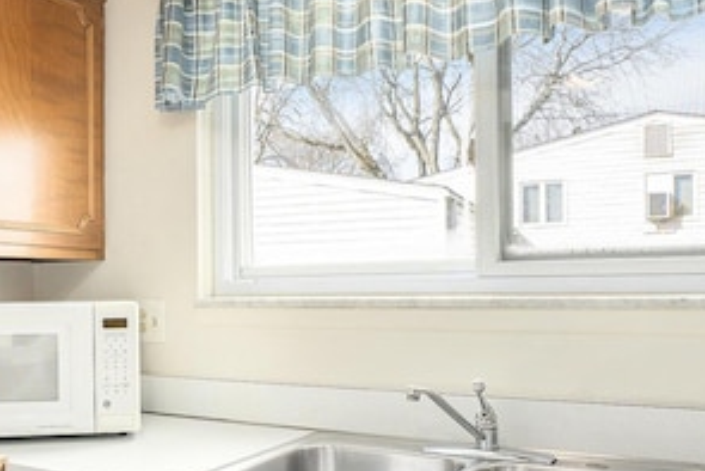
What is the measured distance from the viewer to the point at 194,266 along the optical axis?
2049 mm

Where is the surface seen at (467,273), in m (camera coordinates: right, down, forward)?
(0.26, 0.09, 1.81)

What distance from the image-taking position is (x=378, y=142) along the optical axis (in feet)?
6.46

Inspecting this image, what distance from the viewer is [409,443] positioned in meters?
1.69

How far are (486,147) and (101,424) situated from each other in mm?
1084

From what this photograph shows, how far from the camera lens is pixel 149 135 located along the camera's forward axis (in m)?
2.13

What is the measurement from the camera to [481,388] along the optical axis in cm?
158

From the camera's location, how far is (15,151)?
188 cm

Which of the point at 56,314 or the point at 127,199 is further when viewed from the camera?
the point at 127,199

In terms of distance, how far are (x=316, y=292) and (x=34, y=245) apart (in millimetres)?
751

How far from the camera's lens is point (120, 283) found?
2.16 meters

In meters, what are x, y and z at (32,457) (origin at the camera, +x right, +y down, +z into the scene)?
(-0.67, 0.46, 1.48)

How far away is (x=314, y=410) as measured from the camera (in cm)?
184

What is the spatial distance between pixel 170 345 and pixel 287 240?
440 millimetres

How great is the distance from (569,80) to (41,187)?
1.32m

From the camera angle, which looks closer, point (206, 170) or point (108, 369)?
point (108, 369)

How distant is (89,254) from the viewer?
2.11m

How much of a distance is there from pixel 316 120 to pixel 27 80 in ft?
2.48

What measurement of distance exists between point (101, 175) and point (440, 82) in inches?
39.1

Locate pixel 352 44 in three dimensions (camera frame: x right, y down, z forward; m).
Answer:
(-0.01, -0.44, 1.83)

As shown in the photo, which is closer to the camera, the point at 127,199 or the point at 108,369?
the point at 108,369
